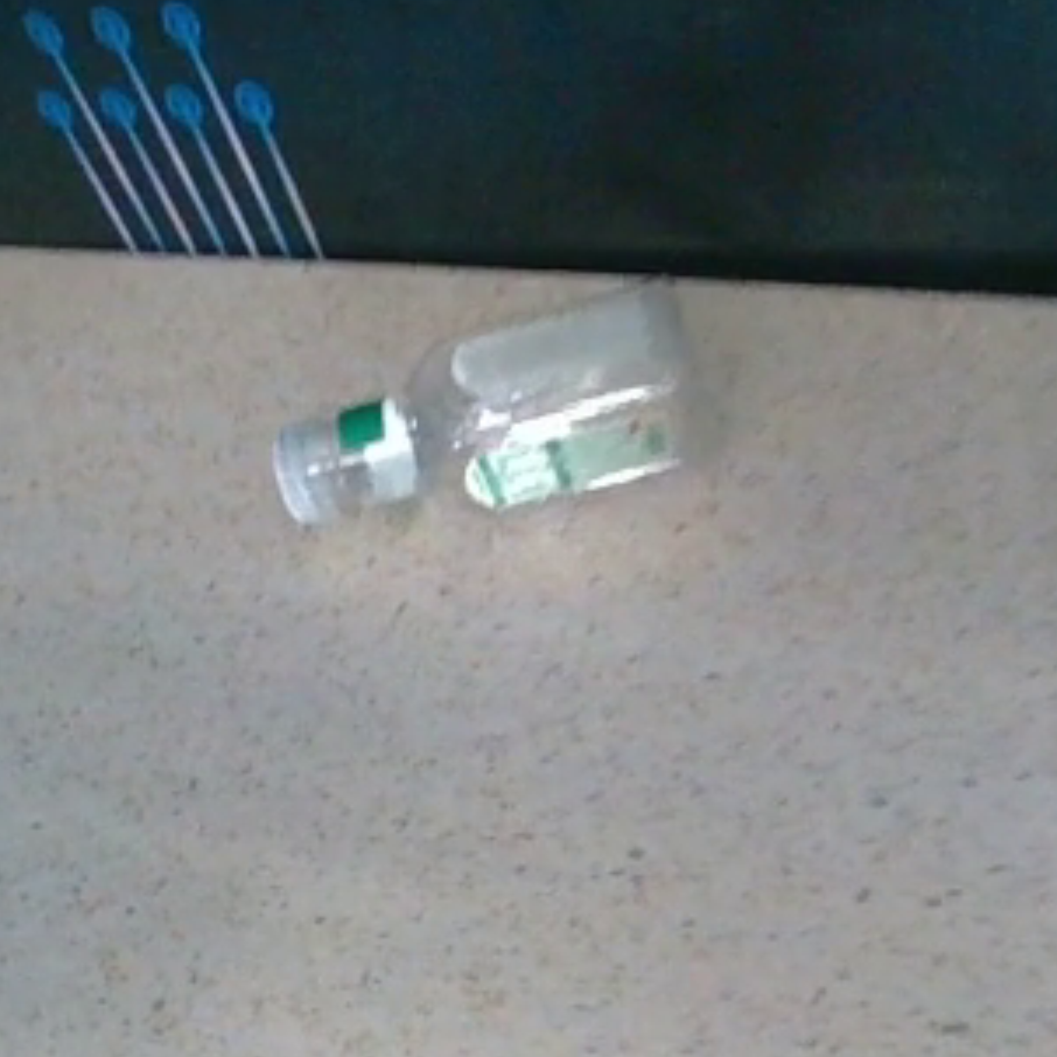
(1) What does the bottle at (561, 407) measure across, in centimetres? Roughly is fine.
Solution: Just about 6cm.
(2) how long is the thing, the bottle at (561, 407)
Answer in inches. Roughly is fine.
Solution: Roughly 6in.
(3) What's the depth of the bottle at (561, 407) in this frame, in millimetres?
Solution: Around 496mm.
